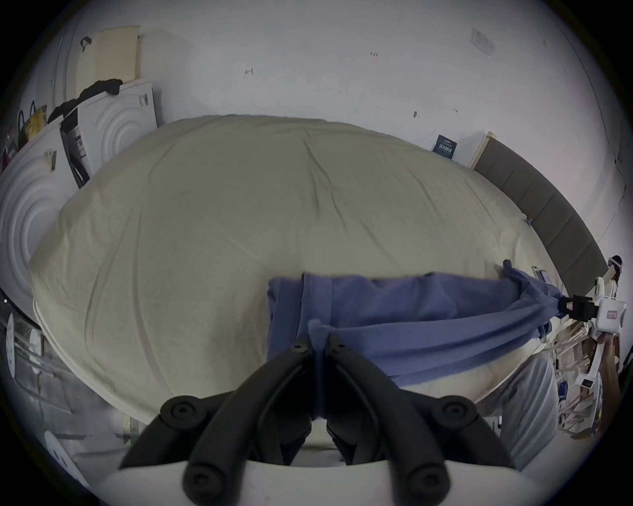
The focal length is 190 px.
1. Which is closer to the camera if you compare the point at column 234, row 310 and the point at column 352, row 379? Reply in plain English.
The point at column 352, row 379, I think.
2. Which is closer to the camera if you compare the point at column 234, row 329 and the point at column 226, row 132? Reply in plain English.
The point at column 234, row 329, I think.
3. Which is closer to the camera if you compare the point at column 248, row 253 and the point at column 332, row 207? Reply in plain English.
The point at column 248, row 253, I think.
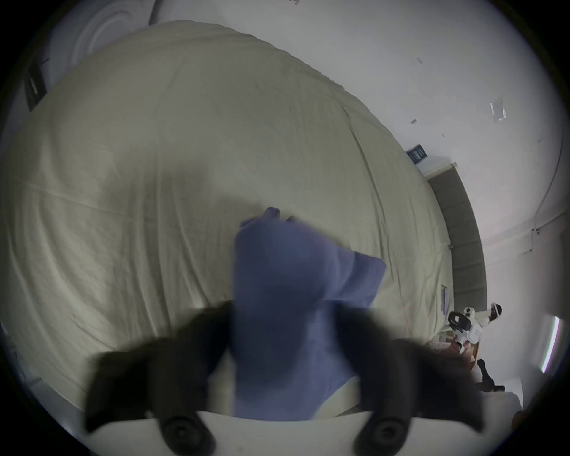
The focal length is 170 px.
4. Which is closer to the camera if you compare the point at column 254, row 196 and the point at column 412, row 234? Reply in plain English.
The point at column 254, row 196, I think.
5. Which is closer to the camera if you compare the point at column 280, row 199 and the point at column 385, row 189? Reply in plain English.
The point at column 280, row 199, I think.
6. Which is closer to the camera if you compare the point at column 180, row 153 and the point at column 206, row 104? Reply in plain English.
The point at column 180, row 153, I think.
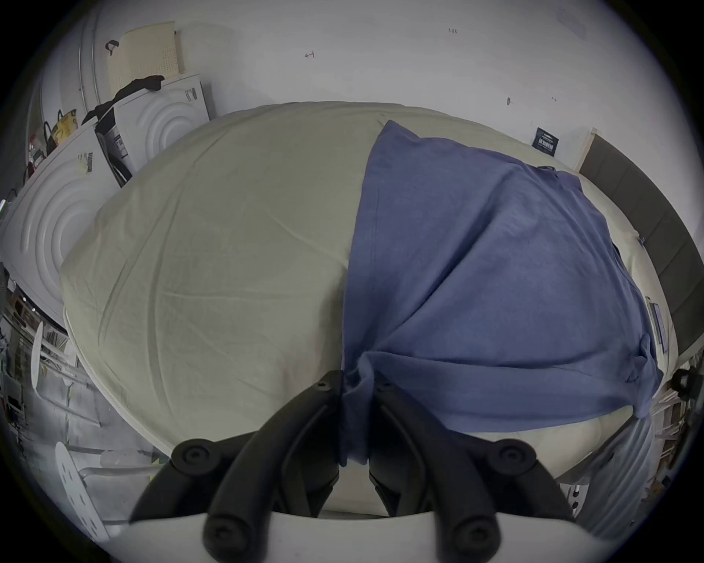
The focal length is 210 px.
7. Which is closer to the camera if you compare the point at column 521, row 310 and the point at column 453, row 123? Reply in plain English.
The point at column 521, row 310, I think.
8. Which is closer to the camera if you compare the point at column 241, row 272 and the point at column 308, row 372? Reply in plain English.
The point at column 308, row 372, I think.
9. Which is closer to the camera if you compare the point at column 187, row 214 and the point at column 288, row 368? Reply in plain English.
The point at column 288, row 368, I think.
